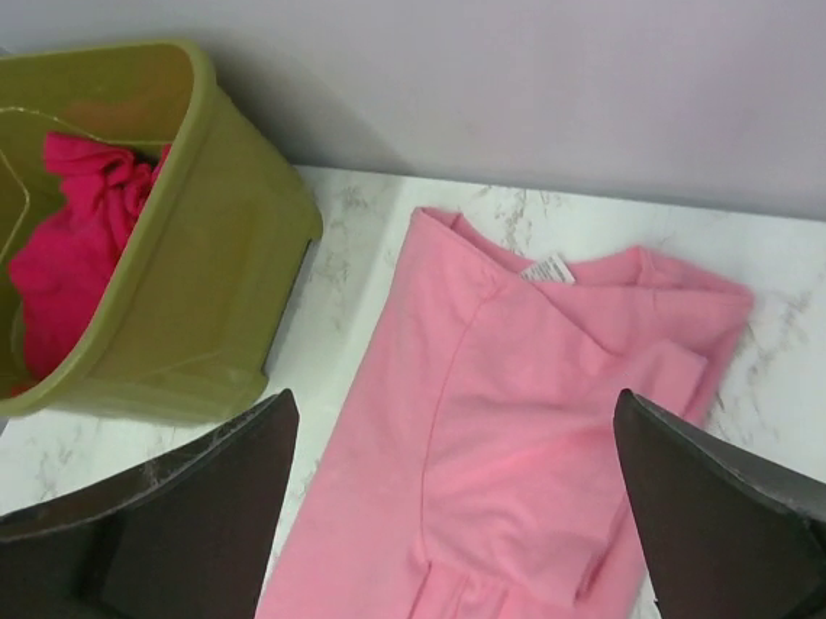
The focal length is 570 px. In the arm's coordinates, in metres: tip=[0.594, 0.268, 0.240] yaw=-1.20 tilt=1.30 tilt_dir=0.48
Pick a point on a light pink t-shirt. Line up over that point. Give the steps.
Light pink t-shirt: pixel (461, 545)
Spot straight below the gripper: (591, 505)
Gap right in the picture ≈ -0.086 m
Gap up in the picture ≈ -0.021 m
Picture right, in the arm's axes = (cos(yaw), sin(yaw)) = (cos(-1.20), sin(-1.20)) = (0.362, -0.932)
Picture up, in the arm's axes = (-sin(yaw), cos(yaw)) = (0.932, 0.362)
Move = gap right × picture right + gap up × picture up = -0.086 × (0.362, -0.932) + (-0.021) × (0.932, 0.362) = (-0.051, 0.073) m
Target = tip + move = (0.594, 0.268) + (-0.051, 0.073) = (0.543, 0.341) m
Length of the move = √((-0.051)² + 0.073²) = 0.089 m
Lined up before the move (within 0.02 m)? 0.089 ≥ 0.02, so no
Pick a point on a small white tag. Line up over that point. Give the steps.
Small white tag: pixel (548, 270)
Spot straight below the gripper: (591, 505)
Gap right in the picture ≈ -0.014 m
Gap up in the picture ≈ 0.164 m
Picture right, in the arm's axes = (cos(yaw), sin(yaw)) = (cos(-1.20), sin(-1.20)) = (0.362, -0.932)
Picture up, in the arm's axes = (-sin(yaw), cos(yaw)) = (0.932, 0.362)
Move = gap right × picture right + gap up × picture up = -0.014 × (0.362, -0.932) + 0.164 × (0.932, 0.362) = (0.148, 0.072) m
Target = tip + move = (0.594, 0.268) + (0.148, 0.072) = (0.742, 0.340) m
Length of the move = √(0.148² + 0.072²) = 0.165 m
Lined up before the move (within 0.02 m)? 0.165 ≥ 0.02, so no
